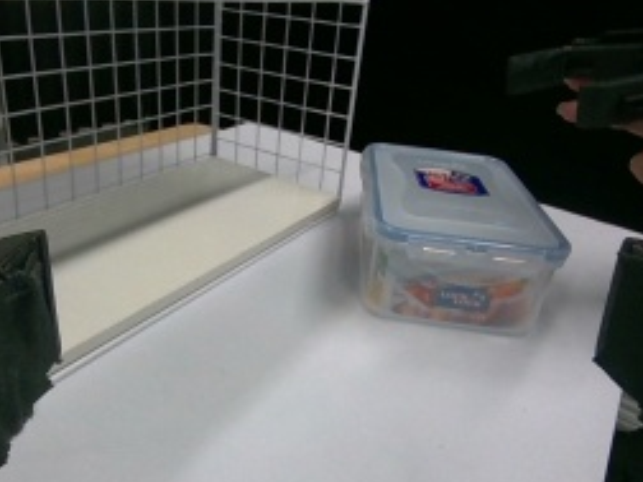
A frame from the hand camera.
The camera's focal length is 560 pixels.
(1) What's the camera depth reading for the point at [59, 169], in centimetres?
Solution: Looks like 50.9 centimeters.
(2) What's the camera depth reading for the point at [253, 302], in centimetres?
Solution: Looks like 37.4 centimeters.
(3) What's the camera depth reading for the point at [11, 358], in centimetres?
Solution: Looks like 7.0 centimeters.
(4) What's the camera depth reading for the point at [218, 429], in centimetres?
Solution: Looks like 26.9 centimeters.
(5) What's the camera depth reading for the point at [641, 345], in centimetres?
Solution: Looks like 8.7 centimeters.
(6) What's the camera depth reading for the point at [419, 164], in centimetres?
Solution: Looks like 45.9 centimeters.
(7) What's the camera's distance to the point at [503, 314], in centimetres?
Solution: I'd say 37.0 centimeters.
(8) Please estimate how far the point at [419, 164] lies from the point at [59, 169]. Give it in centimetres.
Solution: Around 33.3 centimeters.
